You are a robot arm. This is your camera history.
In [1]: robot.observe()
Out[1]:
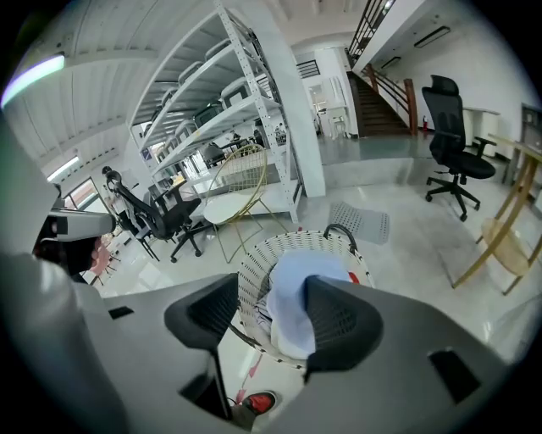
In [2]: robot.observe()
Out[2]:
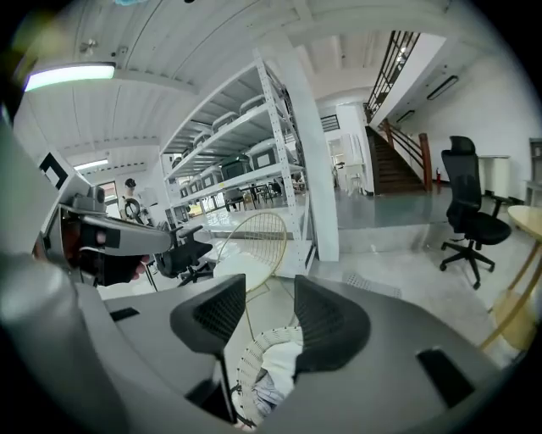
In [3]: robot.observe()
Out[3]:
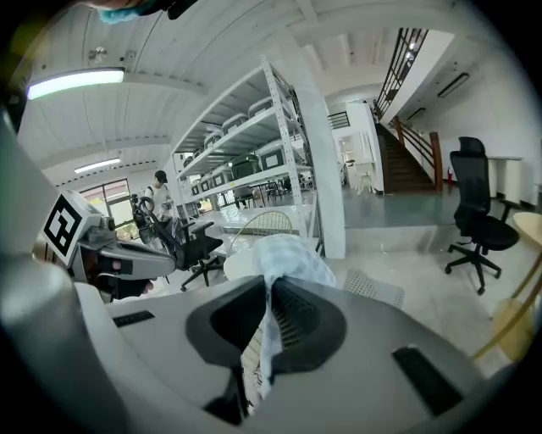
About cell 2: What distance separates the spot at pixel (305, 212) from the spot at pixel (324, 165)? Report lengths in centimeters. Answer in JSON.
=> {"answer_cm": 46.2}
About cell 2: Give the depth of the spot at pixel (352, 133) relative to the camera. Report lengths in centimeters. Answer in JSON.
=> {"answer_cm": 277.0}
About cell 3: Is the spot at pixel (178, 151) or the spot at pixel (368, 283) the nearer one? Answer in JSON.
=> {"answer": "spot at pixel (368, 283)"}
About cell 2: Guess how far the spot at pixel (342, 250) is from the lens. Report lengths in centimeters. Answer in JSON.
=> {"answer_cm": 134.5}
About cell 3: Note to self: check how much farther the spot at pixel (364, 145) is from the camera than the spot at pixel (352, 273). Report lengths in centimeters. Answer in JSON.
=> {"answer_cm": 173.9}
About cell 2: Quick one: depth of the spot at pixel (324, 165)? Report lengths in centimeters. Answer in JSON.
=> {"answer_cm": 105.6}
